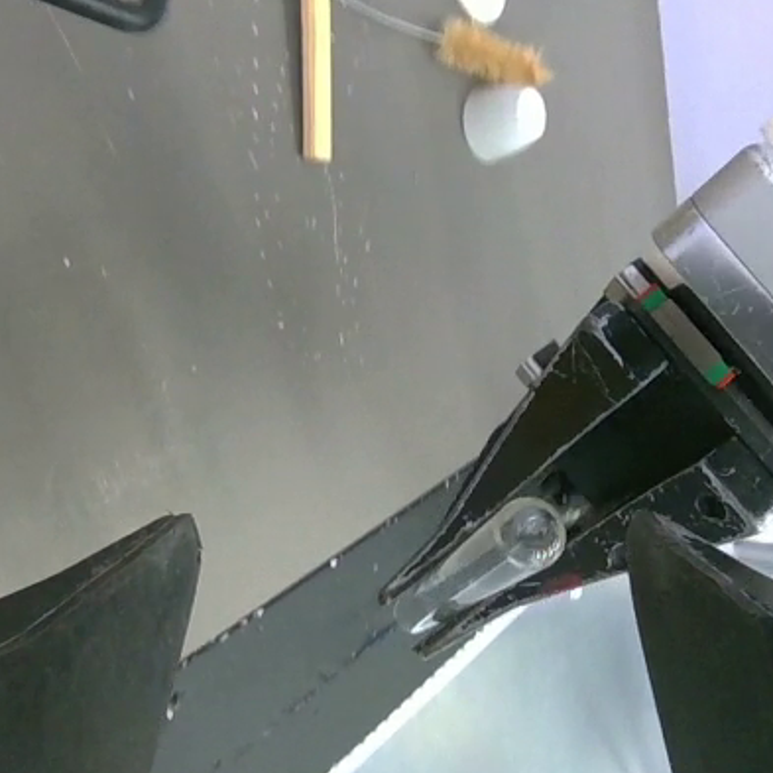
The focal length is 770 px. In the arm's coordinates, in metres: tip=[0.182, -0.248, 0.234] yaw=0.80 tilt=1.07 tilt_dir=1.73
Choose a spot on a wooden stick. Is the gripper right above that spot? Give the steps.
Wooden stick: at (311, 97)
Spot straight below the gripper: (2, 451)
Offset right in the image ≈ 0.147 m
Offset up in the image ≈ 0.167 m
Image right, in the arm's axes = (cos(yaw), sin(yaw)) = (cos(0.80), sin(0.80)) = (0.697, 0.717)
Image up, in the arm's axes = (-sin(yaw), cos(yaw)) = (-0.717, 0.697)
Move = offset right * image right + offset up * image up = 0.147 * (0.697, 0.717) + 0.167 * (-0.717, 0.697) = (-0.017, 0.222) m
New position = tip + move = (0.182, -0.248) + (-0.017, 0.222) = (0.165, -0.026) m
Length of the move = sqrt((-0.017)^2 + 0.222^2) = 0.223 m
Lined up (within 0.02 m)? 0.223 >= 0.02, so no
